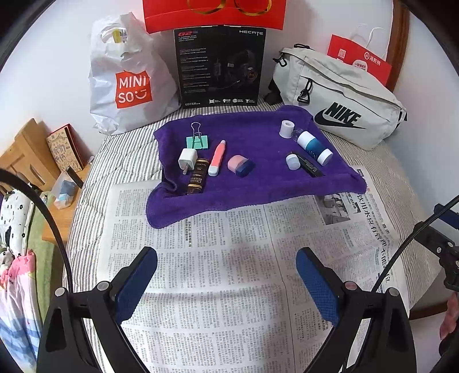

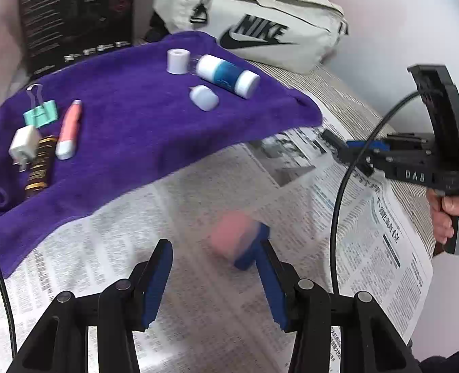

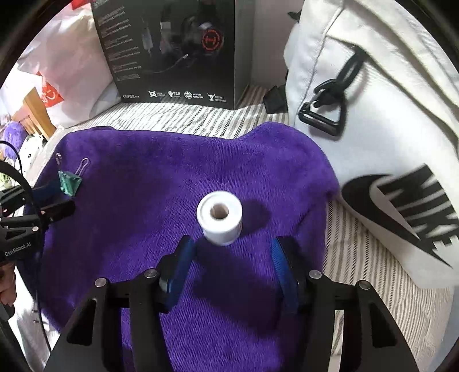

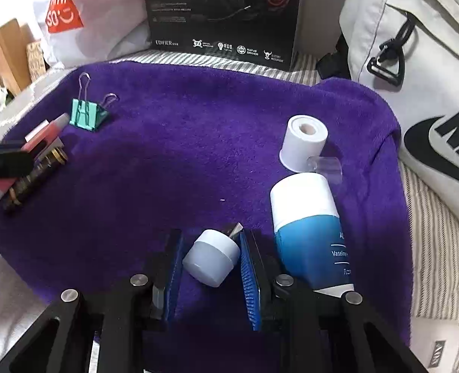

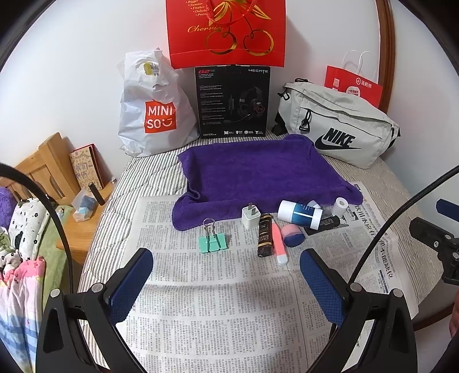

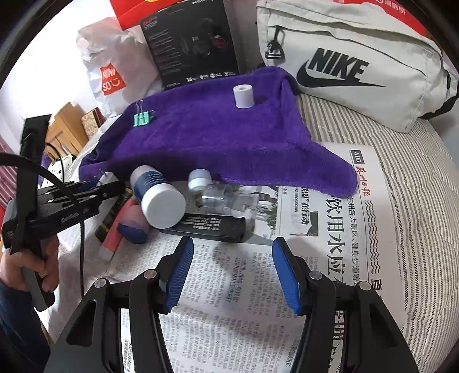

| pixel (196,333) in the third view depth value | 96 millimeters. |
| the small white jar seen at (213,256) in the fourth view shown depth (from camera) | 105 millimeters. |
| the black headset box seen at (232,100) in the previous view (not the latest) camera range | 450 millimeters. |
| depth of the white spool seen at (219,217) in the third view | 117 millimeters. |
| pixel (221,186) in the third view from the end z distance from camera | 155 millimeters. |
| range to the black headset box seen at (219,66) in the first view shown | 337 millimeters. |
